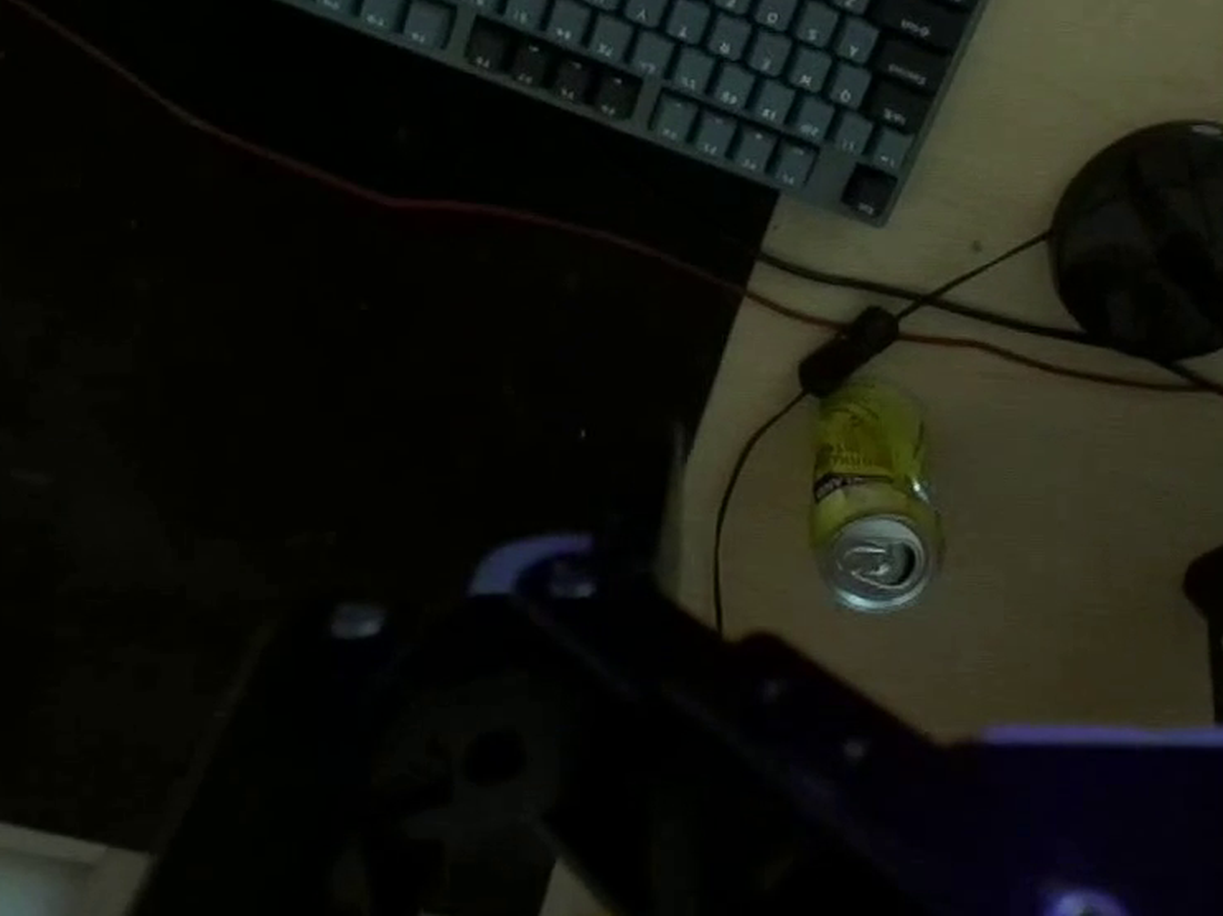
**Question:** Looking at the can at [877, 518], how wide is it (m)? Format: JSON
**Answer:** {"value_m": 0.053}

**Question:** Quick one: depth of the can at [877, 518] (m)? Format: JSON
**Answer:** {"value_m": 0.530}

